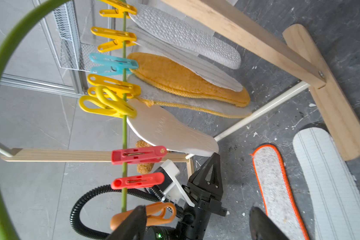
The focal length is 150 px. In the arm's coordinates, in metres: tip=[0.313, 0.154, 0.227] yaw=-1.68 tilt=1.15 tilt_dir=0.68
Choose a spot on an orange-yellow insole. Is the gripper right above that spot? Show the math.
Orange-yellow insole: at (190, 80)
Spot straight below the gripper: (330, 189)
Error right in the picture ≈ -0.102 m
Error up in the picture ≈ 0.157 m
Picture right, in the arm's axes = (cos(yaw), sin(yaw)) = (cos(-1.68), sin(-1.68)) = (-0.109, -0.994)
Picture up, in the arm's axes = (-sin(yaw), cos(yaw)) = (0.994, -0.109)
Move = error right × picture right + error up × picture up = -0.102 × (-0.109, -0.994) + 0.157 × (0.994, -0.109) = (0.167, 0.084) m
Goal = tip + move = (0.313, 0.154) + (0.167, 0.084) = (0.480, 0.238) m
Length of the move = √(0.167² + 0.084²) = 0.187 m
Lined up (within 0.02 m)? 0.187 ≥ 0.02, so no
